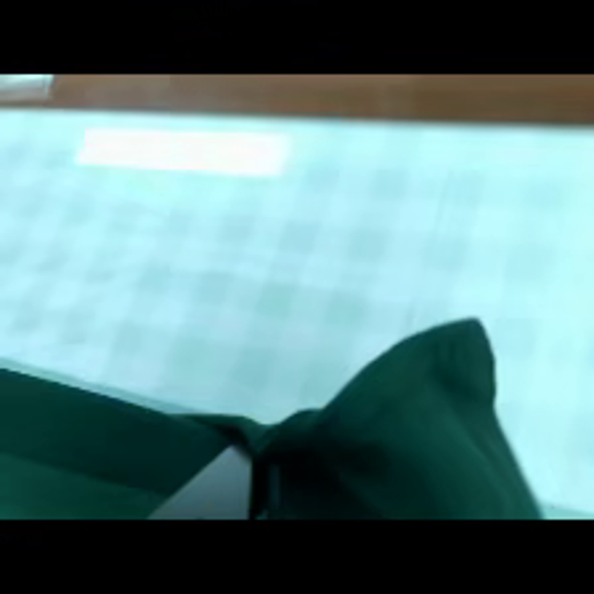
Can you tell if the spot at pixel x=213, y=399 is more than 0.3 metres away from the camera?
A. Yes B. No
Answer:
A.
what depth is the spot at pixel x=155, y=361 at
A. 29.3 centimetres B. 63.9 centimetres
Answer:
B.
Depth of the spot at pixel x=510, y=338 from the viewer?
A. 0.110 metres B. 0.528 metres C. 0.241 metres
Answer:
B.
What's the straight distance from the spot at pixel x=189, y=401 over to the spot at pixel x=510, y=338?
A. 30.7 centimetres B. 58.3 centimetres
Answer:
A.
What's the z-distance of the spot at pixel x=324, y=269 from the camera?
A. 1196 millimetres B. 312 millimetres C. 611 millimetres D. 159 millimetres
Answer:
C.
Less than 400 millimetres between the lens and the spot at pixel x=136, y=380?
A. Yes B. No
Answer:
B.
